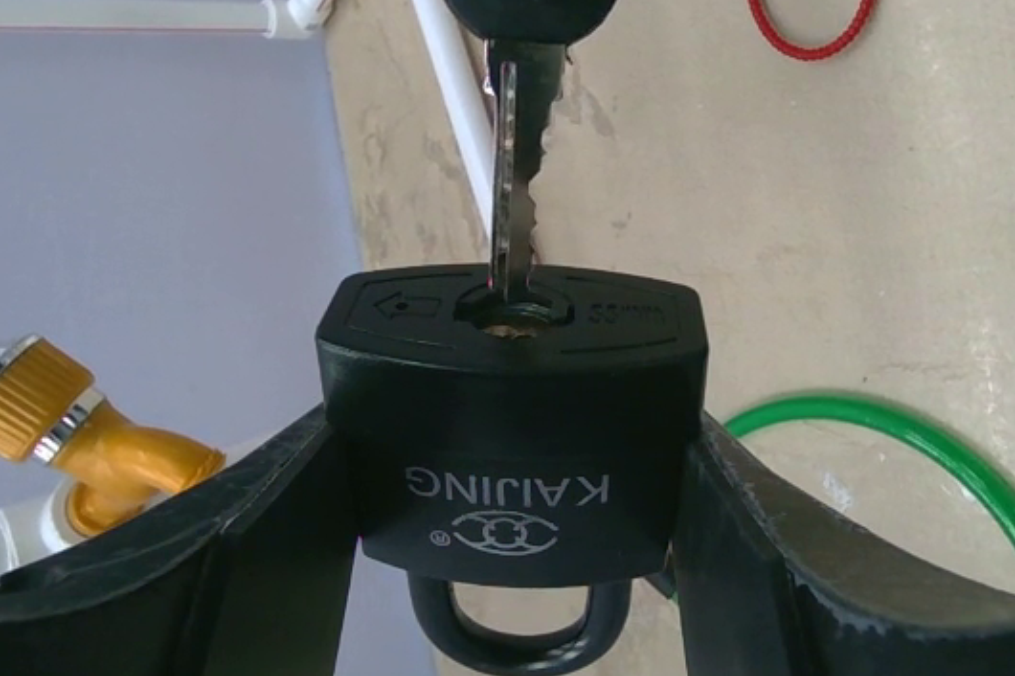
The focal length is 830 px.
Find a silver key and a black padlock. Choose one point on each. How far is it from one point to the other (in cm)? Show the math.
Silver key: pixel (521, 64), depth ≈ 10.9 cm
Black padlock: pixel (516, 416), depth ≈ 11.2 cm
Gap across the image ≈ 4.7 cm
Depth gap = 11.2 - 10.9 = 0.3 cm
Distance = sqrt(gap across the image^2 + depth gap^2) = sqrt(4.7^2 + 0.3^2) = 4.7 cm
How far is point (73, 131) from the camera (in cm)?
63.3
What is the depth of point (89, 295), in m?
0.635
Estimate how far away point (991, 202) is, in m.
0.336
